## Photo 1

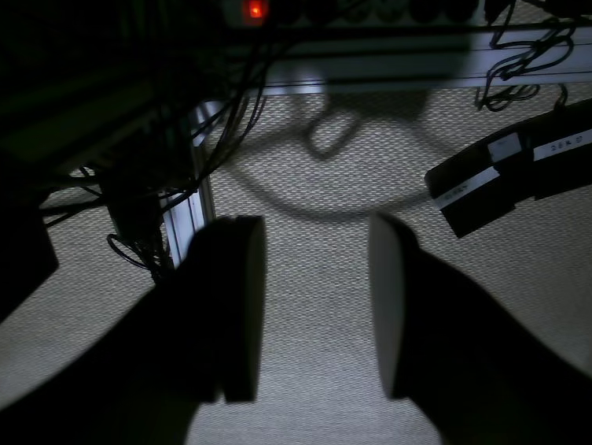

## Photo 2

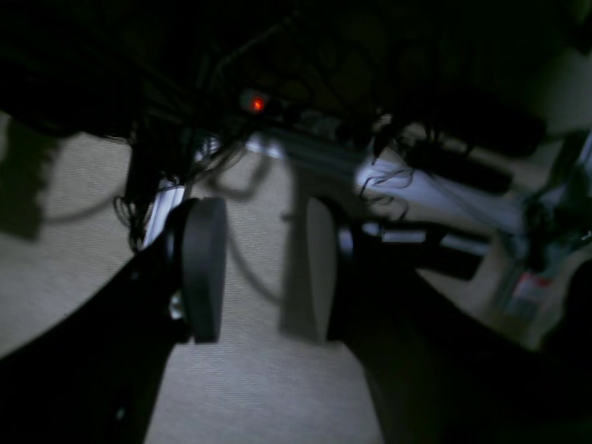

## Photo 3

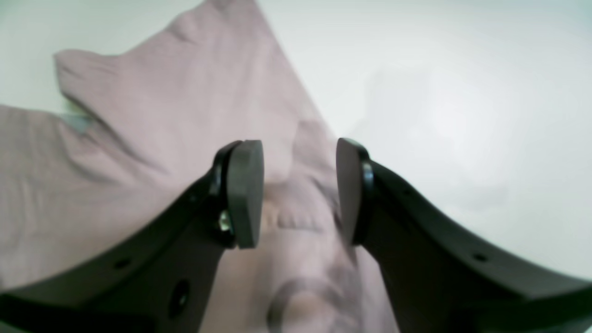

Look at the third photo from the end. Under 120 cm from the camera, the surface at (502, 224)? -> Yes
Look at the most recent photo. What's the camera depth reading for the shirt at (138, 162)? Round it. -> 21 cm
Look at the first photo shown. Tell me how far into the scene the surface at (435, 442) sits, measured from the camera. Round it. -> 91 cm
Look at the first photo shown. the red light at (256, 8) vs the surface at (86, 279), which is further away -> The surface at (86, 279)
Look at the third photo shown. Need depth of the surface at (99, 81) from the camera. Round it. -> 23 cm
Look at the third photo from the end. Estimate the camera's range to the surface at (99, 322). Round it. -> 84 cm
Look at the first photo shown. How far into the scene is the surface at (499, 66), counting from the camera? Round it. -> 52 cm
